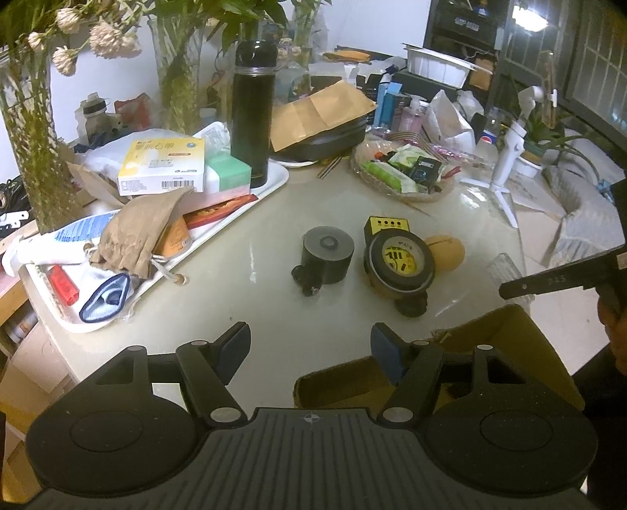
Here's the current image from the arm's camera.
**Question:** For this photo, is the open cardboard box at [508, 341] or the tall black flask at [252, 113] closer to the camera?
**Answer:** open cardboard box

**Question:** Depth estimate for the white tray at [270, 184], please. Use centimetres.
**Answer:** 48.0

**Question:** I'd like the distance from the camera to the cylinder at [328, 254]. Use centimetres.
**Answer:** 31.9

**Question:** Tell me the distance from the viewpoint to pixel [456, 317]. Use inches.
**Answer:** 12.8

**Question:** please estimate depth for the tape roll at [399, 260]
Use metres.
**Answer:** 0.320

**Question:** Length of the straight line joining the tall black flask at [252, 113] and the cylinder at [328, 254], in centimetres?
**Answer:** 24.9

